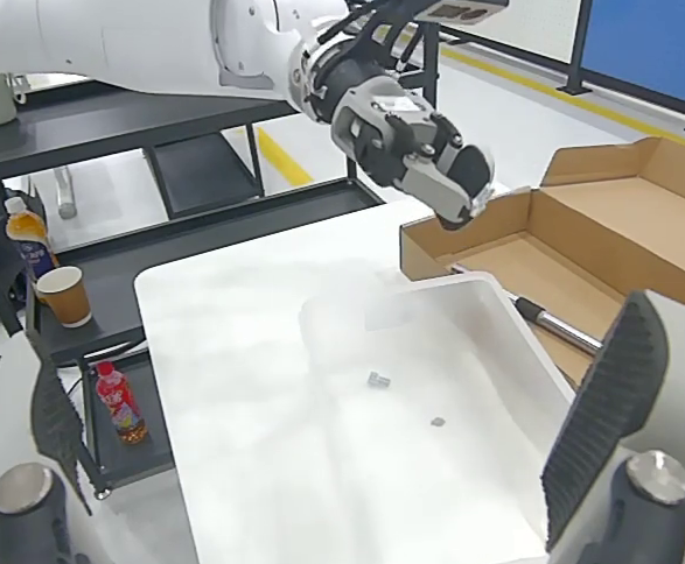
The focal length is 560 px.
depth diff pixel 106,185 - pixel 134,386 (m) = 1.247
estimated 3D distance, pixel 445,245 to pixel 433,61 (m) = 0.399
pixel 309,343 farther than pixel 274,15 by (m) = 0.160
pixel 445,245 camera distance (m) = 0.730
